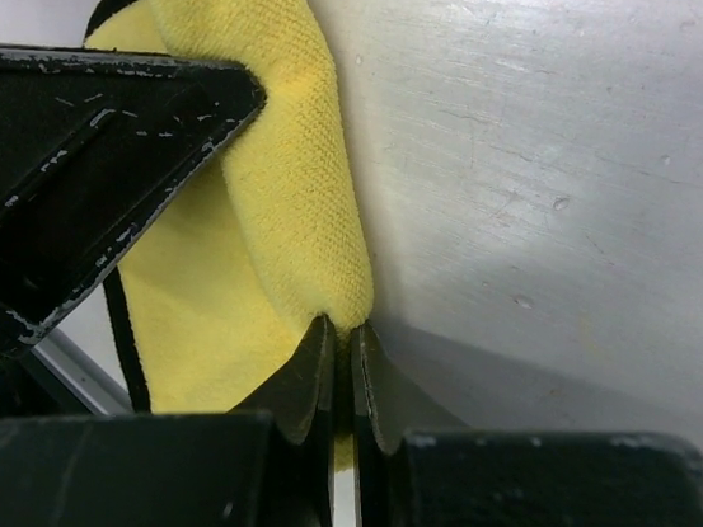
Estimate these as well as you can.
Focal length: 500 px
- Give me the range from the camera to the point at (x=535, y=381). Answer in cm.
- It's roughly 12.5 cm from the lens.
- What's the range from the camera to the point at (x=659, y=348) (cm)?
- About 10.6 cm from the camera.
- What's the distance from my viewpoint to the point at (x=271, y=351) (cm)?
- I'd estimate 16.3 cm.
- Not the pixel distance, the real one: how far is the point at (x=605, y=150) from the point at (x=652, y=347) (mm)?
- Close to 43 mm.
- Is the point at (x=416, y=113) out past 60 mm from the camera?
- yes
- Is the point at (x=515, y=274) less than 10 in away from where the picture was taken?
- yes
